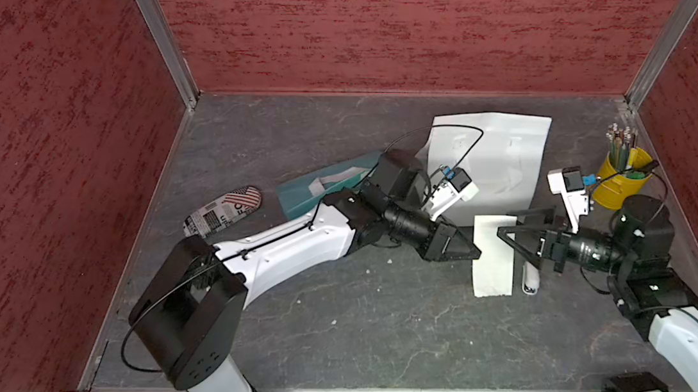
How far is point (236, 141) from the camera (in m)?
1.14
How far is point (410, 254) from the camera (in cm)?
95.0
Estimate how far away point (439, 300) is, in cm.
89.1
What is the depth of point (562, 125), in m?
1.19
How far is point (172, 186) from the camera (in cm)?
105.7
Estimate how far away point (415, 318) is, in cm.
86.9
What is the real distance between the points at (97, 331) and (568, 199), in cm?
89.6
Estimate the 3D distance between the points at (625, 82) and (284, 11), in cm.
89.5
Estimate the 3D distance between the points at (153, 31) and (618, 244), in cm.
104.8
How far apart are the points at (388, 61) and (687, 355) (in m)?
0.86
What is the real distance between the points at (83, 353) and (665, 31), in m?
1.39
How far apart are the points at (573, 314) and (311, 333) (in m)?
0.49
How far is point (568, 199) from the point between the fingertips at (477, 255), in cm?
17.2
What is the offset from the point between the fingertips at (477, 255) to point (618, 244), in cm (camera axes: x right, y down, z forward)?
17.5, -4.2, -11.0
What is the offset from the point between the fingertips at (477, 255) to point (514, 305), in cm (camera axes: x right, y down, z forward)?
9.6, 13.0, 13.9
